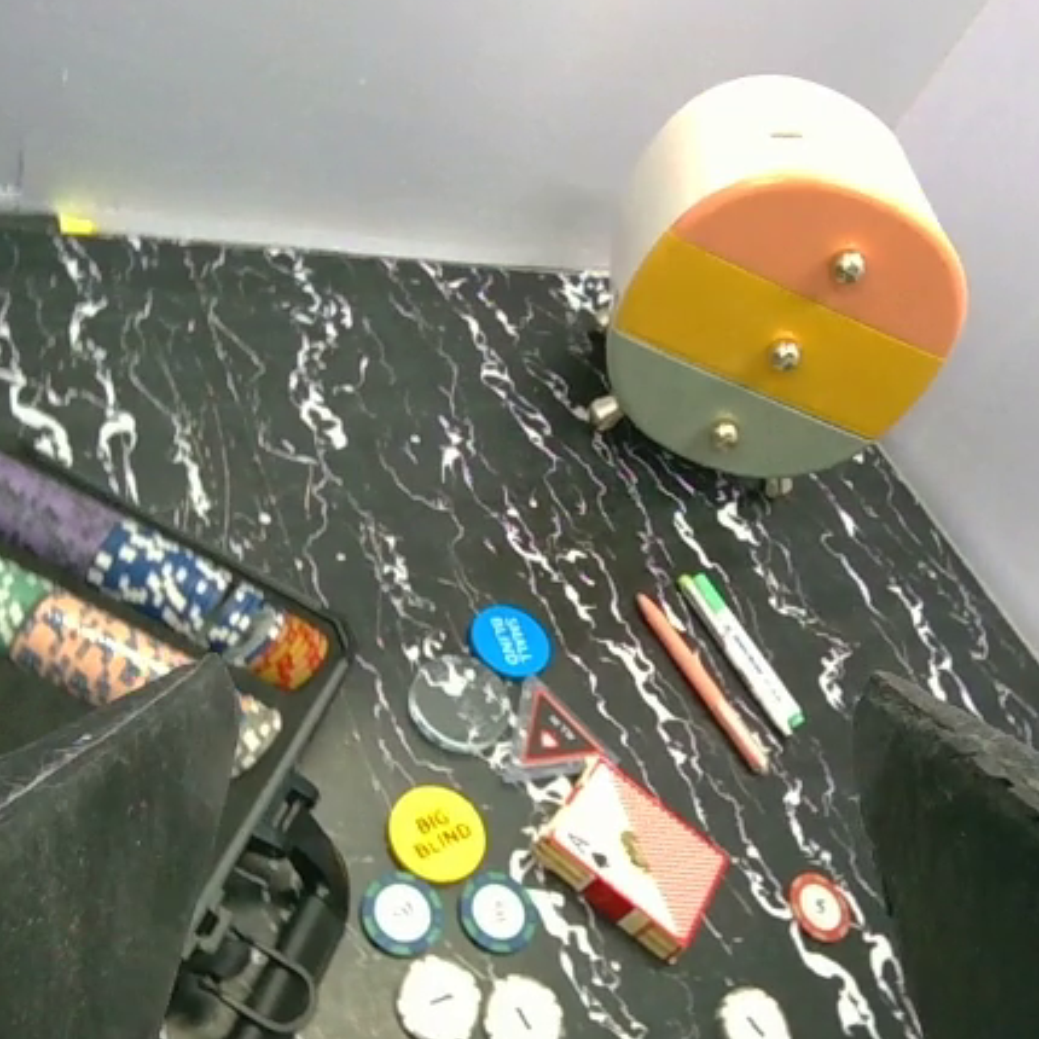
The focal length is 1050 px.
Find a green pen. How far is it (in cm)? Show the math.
Pixel: (745, 656)
Endpoints: (690, 576), (793, 728)
Size in the image = √((793 - 690)² + (728 - 576)²) = 184 px
True size ≈ 12.3 cm
Distance = focal length × true size / size in the image = 1050 × 12.3 / 184 = 70.2 cm
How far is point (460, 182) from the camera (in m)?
0.838
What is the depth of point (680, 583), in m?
0.722
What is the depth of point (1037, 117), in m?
0.878
